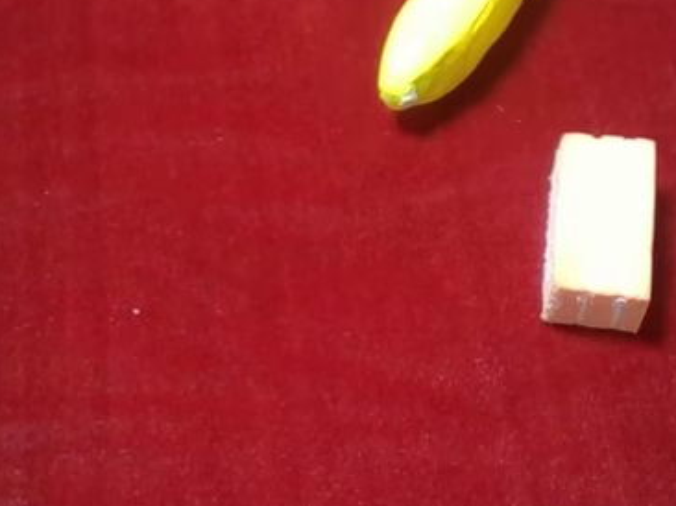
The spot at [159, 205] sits 0.420 m from the camera.
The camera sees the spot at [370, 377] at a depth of 0.383 m.
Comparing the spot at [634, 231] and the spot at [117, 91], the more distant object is the spot at [117, 91].
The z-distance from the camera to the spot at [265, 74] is 0.447 m.
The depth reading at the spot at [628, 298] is 0.367 m.
